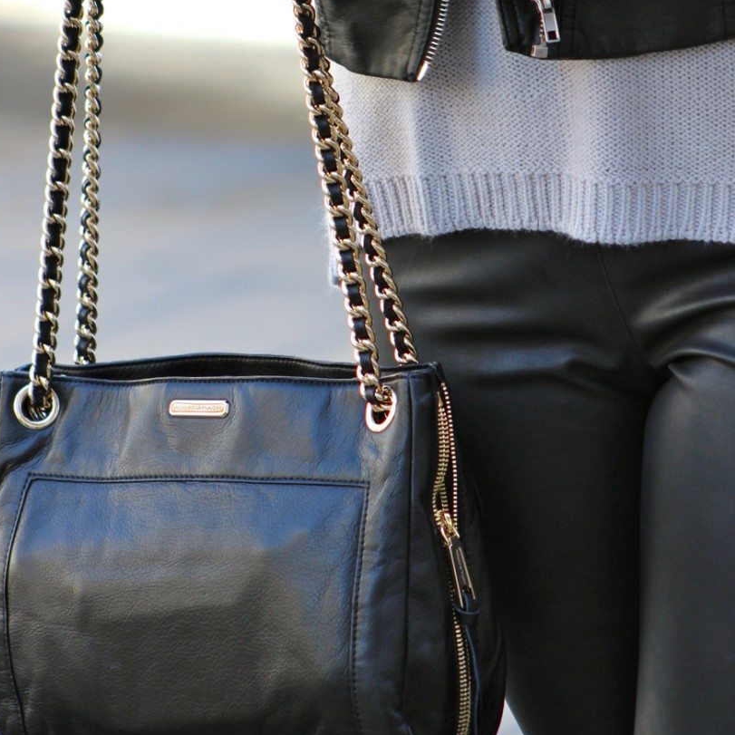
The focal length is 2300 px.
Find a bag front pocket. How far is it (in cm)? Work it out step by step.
Pixel: (188, 617)
Edges: (10, 607), (352, 630)
Apparent span = sqrt((352 - 10)^2 + (630 - 607)^2) = 343 px
True span: about 16.6 cm
Depth = focal length * true span / apparent span = 2300 * 16.6 / 343 = 111.3 cm
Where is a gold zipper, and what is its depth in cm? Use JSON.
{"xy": [456, 580], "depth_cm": 109.4}
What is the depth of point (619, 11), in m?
1.05
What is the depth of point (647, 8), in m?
1.05
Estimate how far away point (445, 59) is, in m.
1.12
